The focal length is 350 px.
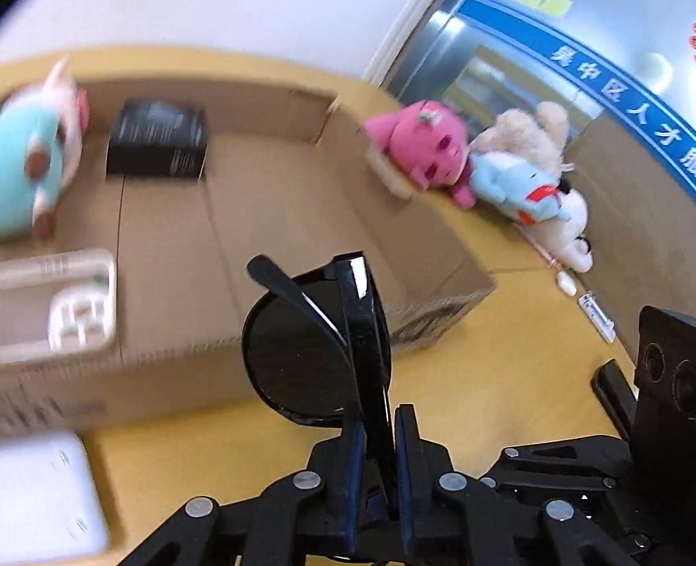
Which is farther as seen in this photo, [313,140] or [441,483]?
[313,140]

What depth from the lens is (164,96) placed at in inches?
12.54

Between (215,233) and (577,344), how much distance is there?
512 mm

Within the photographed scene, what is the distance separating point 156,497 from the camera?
0.14 metres

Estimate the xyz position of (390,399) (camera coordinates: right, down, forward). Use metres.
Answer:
(0.032, 0.088, 0.253)

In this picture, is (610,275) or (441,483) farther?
(610,275)

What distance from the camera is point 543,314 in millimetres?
456

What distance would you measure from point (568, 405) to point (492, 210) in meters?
0.41

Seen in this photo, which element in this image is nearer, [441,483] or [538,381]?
[441,483]

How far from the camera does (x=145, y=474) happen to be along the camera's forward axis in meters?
0.15

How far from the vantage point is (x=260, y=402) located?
21.1 centimetres

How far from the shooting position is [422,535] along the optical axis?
0.06 metres

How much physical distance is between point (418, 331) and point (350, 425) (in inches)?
6.15

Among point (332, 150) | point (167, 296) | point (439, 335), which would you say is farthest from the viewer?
point (332, 150)

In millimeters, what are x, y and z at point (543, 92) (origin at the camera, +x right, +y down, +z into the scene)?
(448, -473, 652)

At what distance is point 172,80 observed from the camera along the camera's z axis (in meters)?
0.31

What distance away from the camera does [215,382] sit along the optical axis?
16.5 centimetres

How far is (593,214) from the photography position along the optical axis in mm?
604

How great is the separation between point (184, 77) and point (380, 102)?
0.65 m

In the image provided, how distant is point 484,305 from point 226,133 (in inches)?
15.12

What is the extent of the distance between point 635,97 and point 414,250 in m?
0.66

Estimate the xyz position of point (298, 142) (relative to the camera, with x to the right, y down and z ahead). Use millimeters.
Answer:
(-71, -195, 454)

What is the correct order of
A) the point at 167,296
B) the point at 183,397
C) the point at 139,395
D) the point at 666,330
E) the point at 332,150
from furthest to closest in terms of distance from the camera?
the point at 332,150 > the point at 167,296 > the point at 183,397 > the point at 139,395 > the point at 666,330
